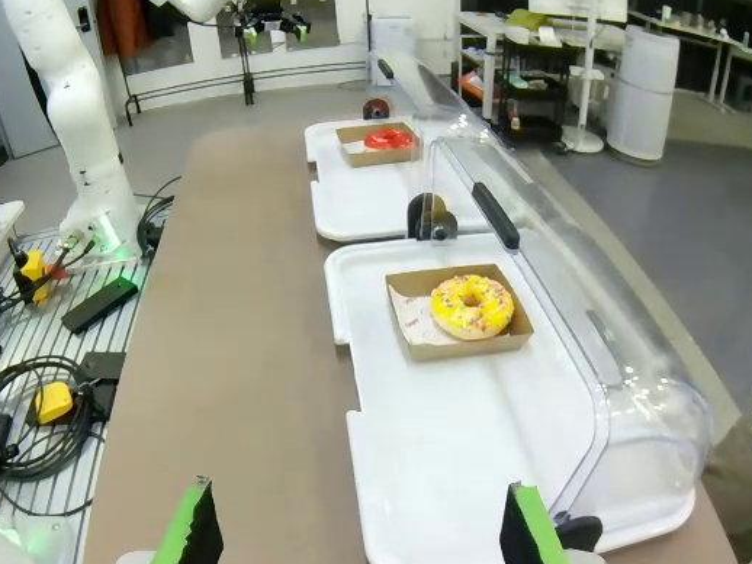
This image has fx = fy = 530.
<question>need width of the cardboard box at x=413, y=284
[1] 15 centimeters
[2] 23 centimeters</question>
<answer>1</answer>
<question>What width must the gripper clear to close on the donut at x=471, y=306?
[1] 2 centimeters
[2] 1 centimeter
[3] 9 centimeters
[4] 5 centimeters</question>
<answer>3</answer>
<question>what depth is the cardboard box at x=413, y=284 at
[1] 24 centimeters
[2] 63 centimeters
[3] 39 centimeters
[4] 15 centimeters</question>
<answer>2</answer>
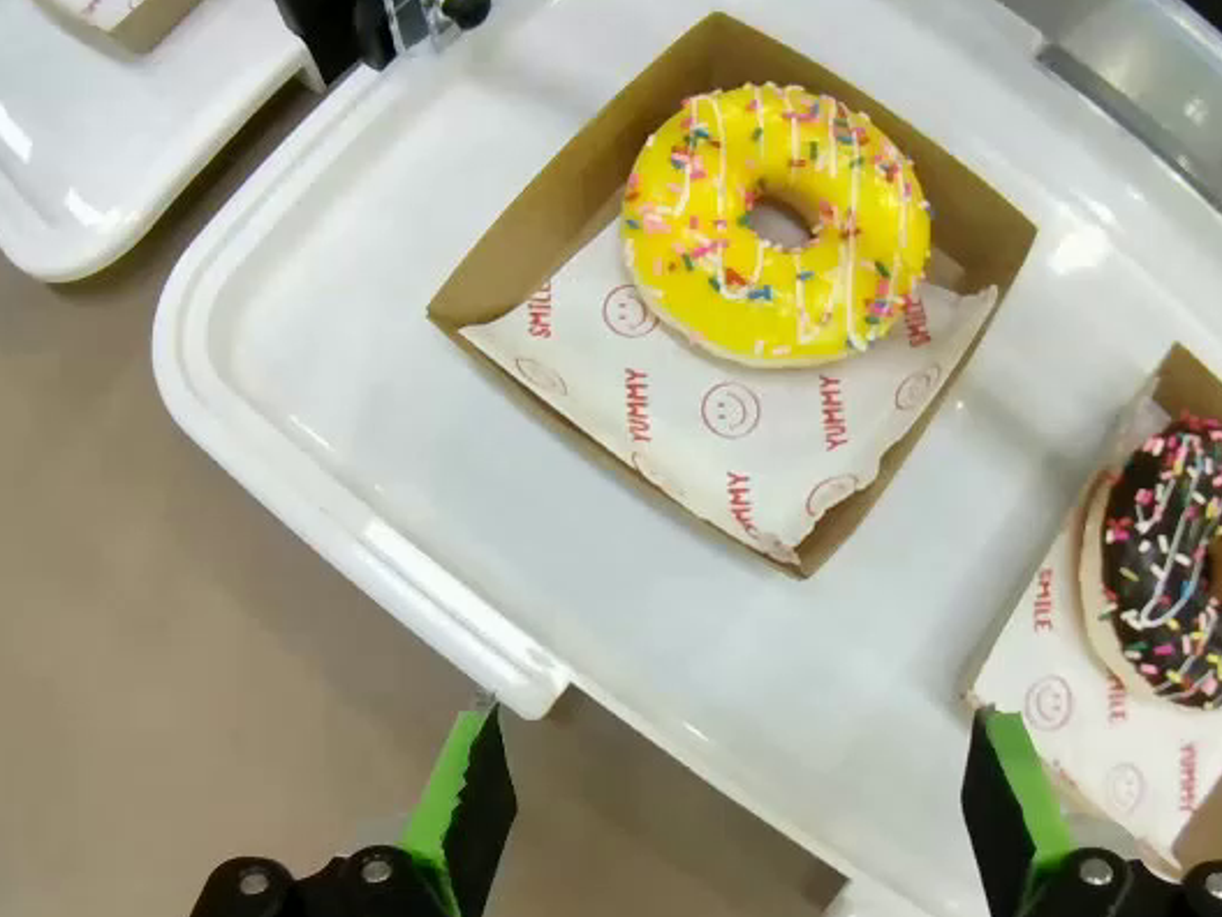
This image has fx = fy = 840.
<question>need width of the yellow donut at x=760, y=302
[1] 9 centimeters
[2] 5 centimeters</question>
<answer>1</answer>
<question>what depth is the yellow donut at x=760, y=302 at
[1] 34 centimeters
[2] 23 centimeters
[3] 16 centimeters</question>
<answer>2</answer>
